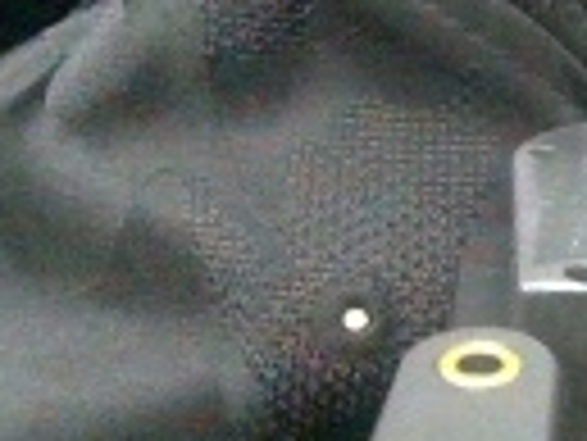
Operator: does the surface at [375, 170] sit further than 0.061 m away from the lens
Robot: Yes
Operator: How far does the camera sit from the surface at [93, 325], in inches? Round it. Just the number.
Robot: 4
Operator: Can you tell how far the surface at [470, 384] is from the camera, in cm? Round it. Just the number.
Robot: 7
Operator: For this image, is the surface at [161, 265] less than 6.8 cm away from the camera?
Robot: No
